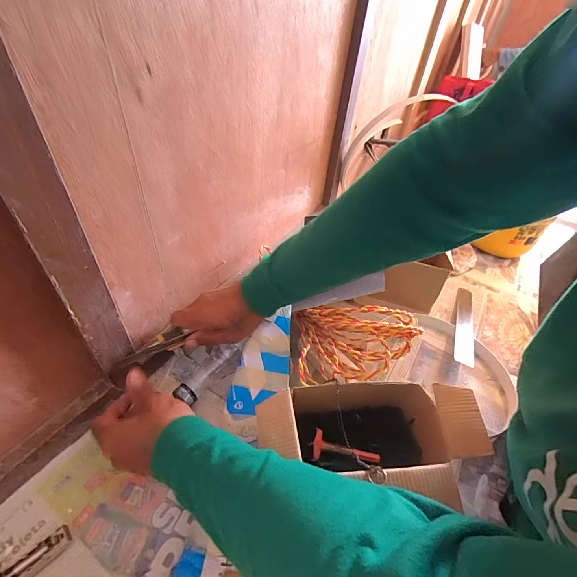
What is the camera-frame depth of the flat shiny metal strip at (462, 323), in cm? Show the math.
Edges: (464, 288), (464, 366)
Actual size parallel to the image plane ≈ 14.3 cm
Size in the image = 366 - 288 = 78 px
Focal length ≈ 310 px
Depth = focal length · actual size / size in the image = 310 · 14.3 / 78 = 56.8 cm
